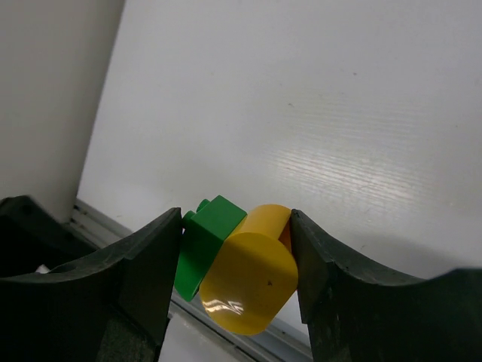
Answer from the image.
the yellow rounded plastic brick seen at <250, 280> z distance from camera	13cm
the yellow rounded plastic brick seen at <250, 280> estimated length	6cm
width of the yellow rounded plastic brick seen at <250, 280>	4cm
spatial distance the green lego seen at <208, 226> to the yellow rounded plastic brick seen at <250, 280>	3cm
